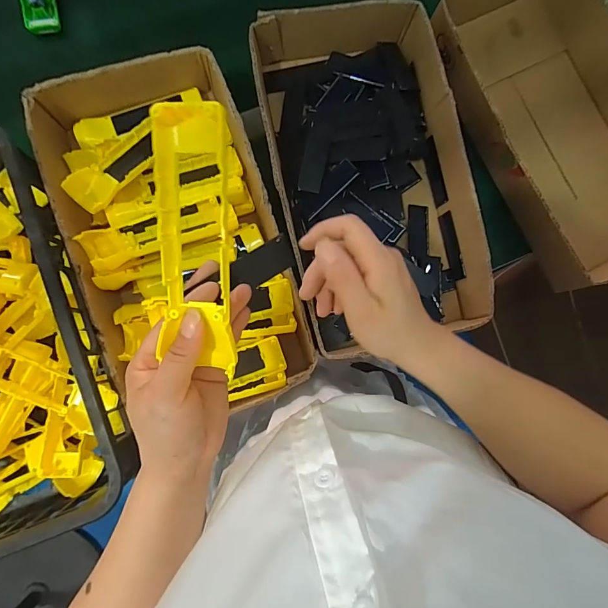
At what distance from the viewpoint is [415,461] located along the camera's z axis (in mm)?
253

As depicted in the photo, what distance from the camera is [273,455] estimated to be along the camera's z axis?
270mm

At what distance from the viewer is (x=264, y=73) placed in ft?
1.846

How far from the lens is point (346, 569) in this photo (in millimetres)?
196

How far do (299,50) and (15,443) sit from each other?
0.615 m

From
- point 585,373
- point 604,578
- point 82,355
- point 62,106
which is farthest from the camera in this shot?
point 585,373

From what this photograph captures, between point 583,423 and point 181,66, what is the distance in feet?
1.893

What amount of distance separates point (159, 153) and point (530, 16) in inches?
26.08

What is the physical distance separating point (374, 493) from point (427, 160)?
473 mm

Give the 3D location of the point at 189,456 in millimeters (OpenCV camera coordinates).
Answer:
(-74, 99, 257)

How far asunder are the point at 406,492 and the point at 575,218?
1.824 feet

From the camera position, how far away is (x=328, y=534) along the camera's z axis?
0.688 feet

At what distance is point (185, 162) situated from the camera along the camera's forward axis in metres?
0.514

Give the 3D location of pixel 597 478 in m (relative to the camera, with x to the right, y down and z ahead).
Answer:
(0.215, 0.128, 0.283)

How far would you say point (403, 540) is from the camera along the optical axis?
207 millimetres

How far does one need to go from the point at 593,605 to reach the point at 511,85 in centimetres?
65.8

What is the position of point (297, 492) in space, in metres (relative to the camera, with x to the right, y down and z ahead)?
(-0.004, 0.113, 0.235)

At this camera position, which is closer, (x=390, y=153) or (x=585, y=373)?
(x=390, y=153)

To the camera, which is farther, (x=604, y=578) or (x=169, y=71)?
(x=169, y=71)

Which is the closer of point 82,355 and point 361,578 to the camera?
point 361,578

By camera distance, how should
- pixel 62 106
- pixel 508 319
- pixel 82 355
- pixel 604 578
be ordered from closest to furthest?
pixel 604 578 < pixel 82 355 < pixel 62 106 < pixel 508 319

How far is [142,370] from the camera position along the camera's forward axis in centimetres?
26.1

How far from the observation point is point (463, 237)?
513 mm
